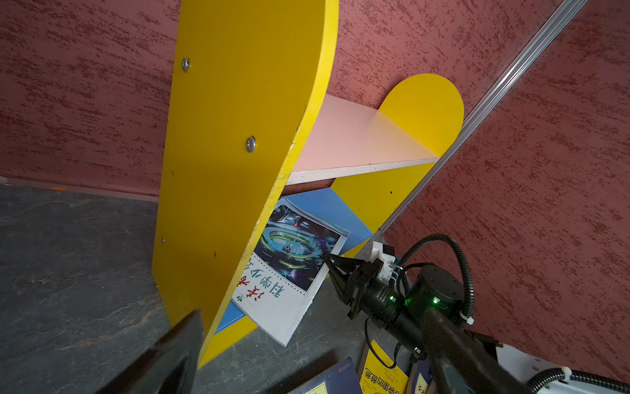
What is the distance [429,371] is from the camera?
1.867 ft

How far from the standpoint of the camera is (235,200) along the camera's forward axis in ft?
0.646

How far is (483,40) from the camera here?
59.5cm

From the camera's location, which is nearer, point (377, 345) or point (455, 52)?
point (377, 345)

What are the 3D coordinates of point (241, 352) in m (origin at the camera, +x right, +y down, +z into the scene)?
(-0.137, 0.281, 0.426)

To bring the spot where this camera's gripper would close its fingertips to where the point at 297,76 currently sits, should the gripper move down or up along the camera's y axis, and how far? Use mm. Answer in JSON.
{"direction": "up", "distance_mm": 117}

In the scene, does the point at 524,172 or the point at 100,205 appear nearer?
the point at 100,205

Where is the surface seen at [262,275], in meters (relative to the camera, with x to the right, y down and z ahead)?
(-0.085, 0.127, 0.380)

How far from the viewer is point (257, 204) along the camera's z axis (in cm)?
17.6

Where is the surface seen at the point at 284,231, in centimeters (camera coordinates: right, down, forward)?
(-5.9, 7.2, 47.0)

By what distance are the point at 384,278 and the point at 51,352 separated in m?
0.515

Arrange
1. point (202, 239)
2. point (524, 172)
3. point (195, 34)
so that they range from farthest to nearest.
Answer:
point (524, 172), point (202, 239), point (195, 34)

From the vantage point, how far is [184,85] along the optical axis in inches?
9.25

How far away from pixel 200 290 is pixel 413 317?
295mm

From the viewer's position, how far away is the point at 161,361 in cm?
7.0

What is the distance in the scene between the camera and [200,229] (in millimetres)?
256

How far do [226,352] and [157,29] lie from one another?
556 millimetres

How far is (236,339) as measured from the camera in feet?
1.411

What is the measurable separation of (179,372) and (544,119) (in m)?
0.940

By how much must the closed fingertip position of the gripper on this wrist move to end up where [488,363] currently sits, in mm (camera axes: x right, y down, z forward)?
(52, -5, -29)

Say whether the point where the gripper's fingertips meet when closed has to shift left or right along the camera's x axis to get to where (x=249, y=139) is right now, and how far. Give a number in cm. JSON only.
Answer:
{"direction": "left", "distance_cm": 4.7}

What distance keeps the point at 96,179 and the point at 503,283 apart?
3.712 feet

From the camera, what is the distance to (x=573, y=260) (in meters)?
0.556

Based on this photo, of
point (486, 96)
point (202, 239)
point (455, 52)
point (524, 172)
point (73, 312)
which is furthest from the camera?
point (486, 96)

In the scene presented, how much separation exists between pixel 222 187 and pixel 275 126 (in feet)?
0.297

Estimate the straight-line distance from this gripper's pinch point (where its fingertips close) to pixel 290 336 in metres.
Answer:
0.280
